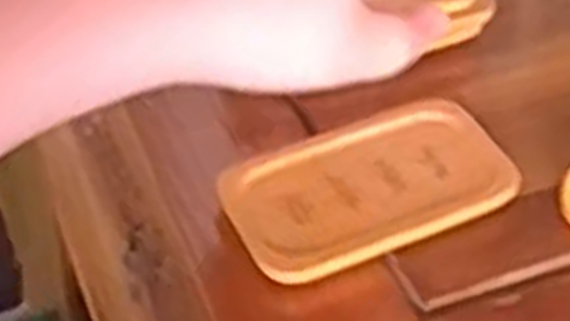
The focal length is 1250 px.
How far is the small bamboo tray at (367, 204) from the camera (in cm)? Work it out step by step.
Edge pixels: (238, 236), (493, 139)
Actual size: about 10.4 cm
Size in pixels = sqrt((493 - 238)^2 + (236 - 139)^2) = 273 px
Depth = focal length * actual size / size in pixels = 1250 * 10.4 / 273 = 47.6 cm
